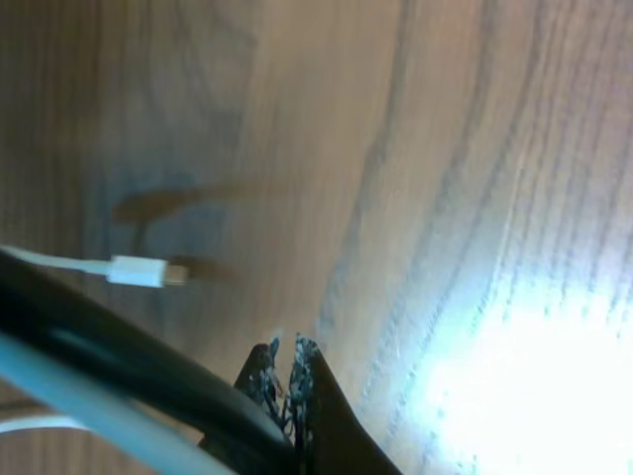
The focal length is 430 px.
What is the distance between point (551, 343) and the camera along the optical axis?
156 mm

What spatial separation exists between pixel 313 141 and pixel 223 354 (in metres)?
0.084

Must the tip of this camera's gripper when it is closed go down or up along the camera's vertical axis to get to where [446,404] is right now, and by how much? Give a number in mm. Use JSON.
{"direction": "down", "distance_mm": 25}

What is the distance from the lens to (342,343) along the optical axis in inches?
6.14

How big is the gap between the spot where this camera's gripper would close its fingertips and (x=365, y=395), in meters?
0.071

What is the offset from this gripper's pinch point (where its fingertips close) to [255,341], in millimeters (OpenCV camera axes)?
(-13, 4, 61)

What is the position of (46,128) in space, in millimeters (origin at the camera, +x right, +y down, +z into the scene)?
(-102, -41, 152)

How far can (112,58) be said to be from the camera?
0.151m

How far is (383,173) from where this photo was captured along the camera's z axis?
0.504ft

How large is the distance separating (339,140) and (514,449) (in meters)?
0.126

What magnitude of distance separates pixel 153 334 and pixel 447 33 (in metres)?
0.151

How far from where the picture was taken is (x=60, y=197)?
153 millimetres

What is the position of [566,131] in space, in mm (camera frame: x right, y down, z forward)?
(84, -36, 153)

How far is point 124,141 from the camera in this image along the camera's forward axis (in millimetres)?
153

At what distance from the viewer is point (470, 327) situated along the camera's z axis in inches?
6.13

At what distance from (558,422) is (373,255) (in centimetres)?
8.7

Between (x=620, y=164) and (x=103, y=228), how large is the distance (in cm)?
18.3

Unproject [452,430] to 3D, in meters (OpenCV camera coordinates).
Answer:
(0.048, 0.069, 0.157)

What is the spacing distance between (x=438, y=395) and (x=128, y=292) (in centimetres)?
11.9

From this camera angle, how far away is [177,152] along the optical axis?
0.153 meters

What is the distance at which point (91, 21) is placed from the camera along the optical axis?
150mm

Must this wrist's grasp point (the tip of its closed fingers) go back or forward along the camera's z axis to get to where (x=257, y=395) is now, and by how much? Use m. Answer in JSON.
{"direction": "back", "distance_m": 0.020}
